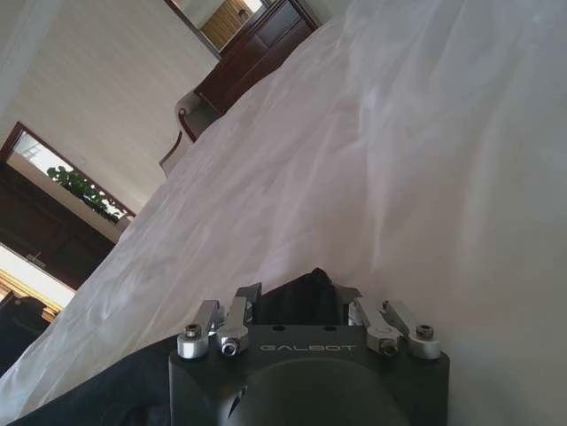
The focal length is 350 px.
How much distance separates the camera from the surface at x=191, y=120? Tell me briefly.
Close to 3110 mm.
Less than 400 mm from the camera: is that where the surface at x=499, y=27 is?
Yes
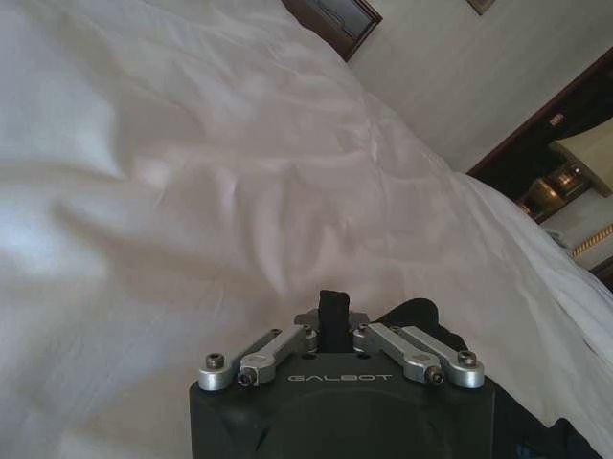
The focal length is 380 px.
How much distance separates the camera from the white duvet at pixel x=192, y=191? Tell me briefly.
Close to 202 mm.
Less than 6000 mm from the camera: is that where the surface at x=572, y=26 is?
Yes
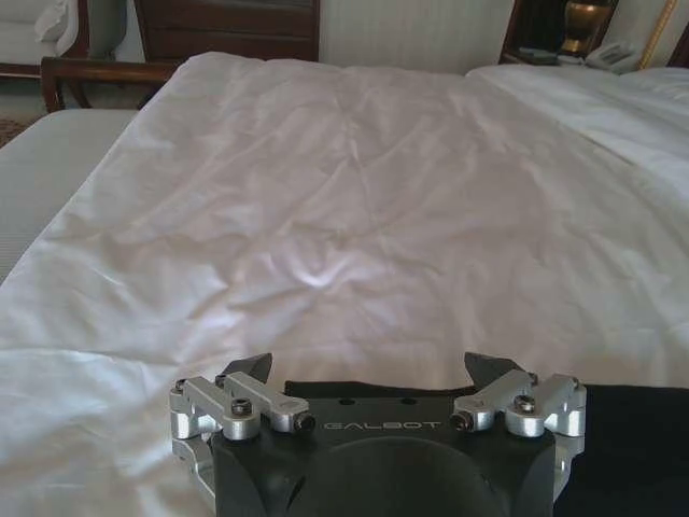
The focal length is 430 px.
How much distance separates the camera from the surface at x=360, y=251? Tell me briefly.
Close to 599 mm.
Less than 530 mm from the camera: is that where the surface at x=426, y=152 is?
No
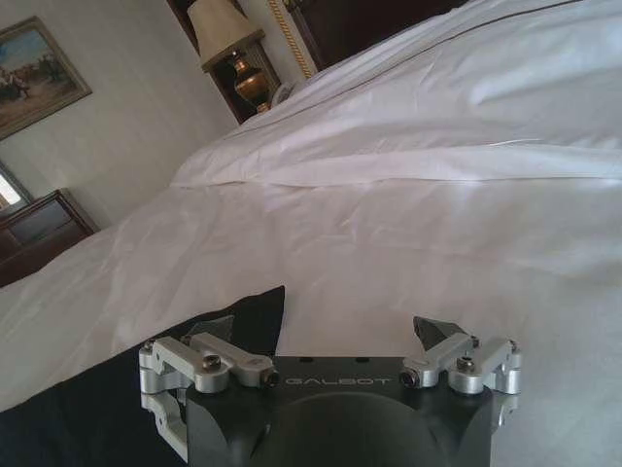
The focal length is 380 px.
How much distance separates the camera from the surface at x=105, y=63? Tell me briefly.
Close to 3091 mm.
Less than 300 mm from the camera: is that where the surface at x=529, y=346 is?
Yes
